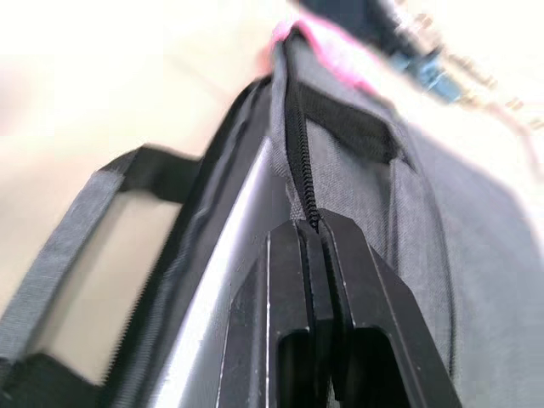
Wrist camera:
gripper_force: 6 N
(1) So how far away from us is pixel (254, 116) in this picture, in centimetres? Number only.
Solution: 16.6
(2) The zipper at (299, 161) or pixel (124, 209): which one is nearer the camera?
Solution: zipper at (299, 161)
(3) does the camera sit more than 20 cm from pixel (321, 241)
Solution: no
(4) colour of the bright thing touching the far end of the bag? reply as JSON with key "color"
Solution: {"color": "pink"}
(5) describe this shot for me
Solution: A black gripper is at the zipped edge of an open grey fabric bag with a smooth silver slab inside, lying on a pale surface with a few blurry items behind it.
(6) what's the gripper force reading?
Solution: The gripper force reads 6 N.
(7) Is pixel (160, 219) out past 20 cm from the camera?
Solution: no
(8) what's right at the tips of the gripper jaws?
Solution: a black zipper edge
